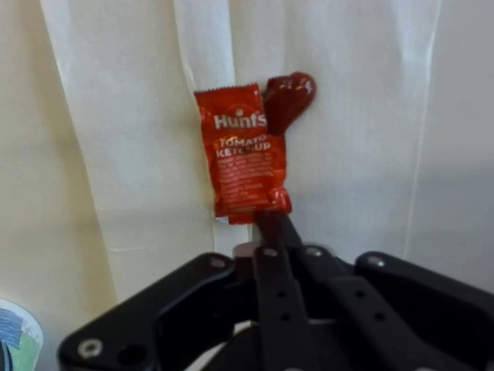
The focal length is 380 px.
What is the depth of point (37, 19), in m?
0.152
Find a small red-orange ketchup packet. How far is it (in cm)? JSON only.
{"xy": [246, 152], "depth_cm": 17.5}
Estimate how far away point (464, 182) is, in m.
0.184
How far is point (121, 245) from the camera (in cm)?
20.3
